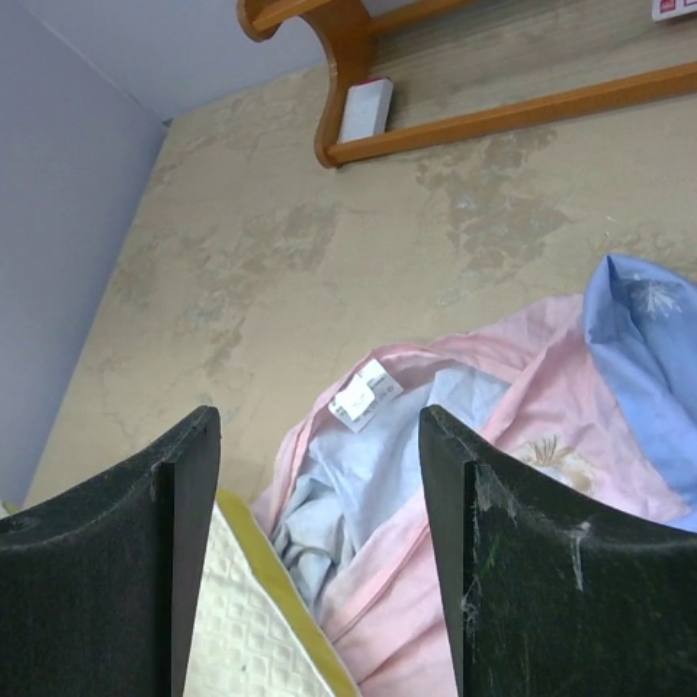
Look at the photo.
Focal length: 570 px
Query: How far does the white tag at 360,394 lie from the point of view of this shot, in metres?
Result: 0.418 metres.
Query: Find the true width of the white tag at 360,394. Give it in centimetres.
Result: 2.8 centimetres.
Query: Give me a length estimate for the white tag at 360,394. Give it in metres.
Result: 0.050 metres.
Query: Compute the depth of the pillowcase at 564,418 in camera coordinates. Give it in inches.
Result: 14.6 inches.
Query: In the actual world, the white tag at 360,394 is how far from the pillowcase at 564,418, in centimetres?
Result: 13.9 centimetres.
